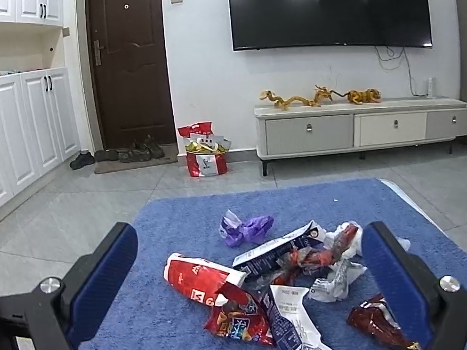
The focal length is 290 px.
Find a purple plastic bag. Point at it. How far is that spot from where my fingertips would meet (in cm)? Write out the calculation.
Where the fingertips would meet: pixel (249, 217), depth ≈ 13.1 cm
Purple plastic bag: pixel (236, 231), depth ≈ 45.4 cm
Ahead = object depth − fingertip depth = 45.4 − 13.1 = 32.3 cm
Right of the fingertips ≈ -2.2 cm
Down from the fingertips ≈ 11.1 cm
Distance = √(ahead² + right² + down²) = √(32.3² + (-2.2)² + 11.1²) = 34.2 cm
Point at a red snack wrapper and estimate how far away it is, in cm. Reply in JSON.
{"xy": [242, 318], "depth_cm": 27.2}
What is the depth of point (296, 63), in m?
1.980
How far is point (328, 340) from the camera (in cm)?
26.2
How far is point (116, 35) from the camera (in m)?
2.502
